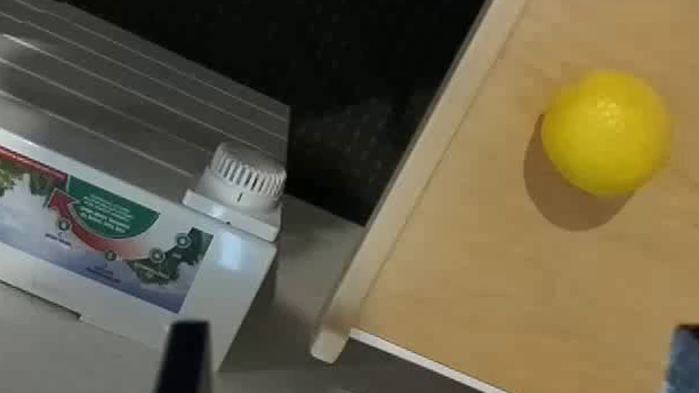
the yellow lemon width, estimated (cm):
6.8
camera depth of the yellow lemon (cm):
46.7
